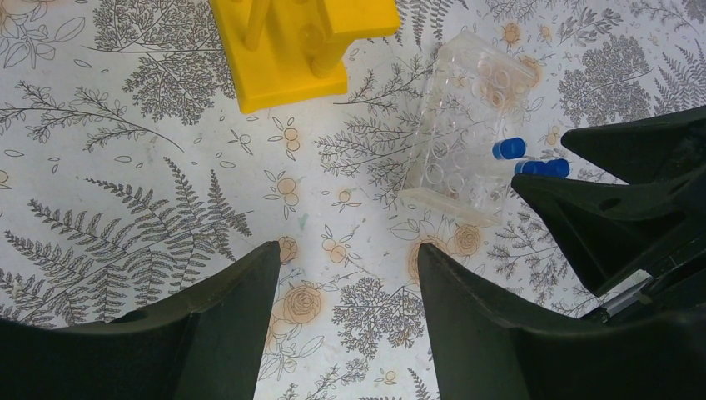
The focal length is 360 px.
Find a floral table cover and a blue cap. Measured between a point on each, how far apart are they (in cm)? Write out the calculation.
Floral table cover: at (155, 181), depth ≈ 21.9 cm
Blue cap: at (510, 147), depth ≈ 21.1 cm
Gap in the image plane ≈ 21.6 cm
Depth gap = 21.9 − 21.1 = 0.8 cm
Total distance = √(gap in the image plane² + depth gap²) = √(21.6² + 0.8²) = 21.6 cm
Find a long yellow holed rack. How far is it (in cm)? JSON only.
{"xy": [287, 37], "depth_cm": 24.0}
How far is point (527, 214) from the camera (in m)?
0.327
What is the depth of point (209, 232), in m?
0.229
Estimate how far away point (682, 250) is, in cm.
13.4
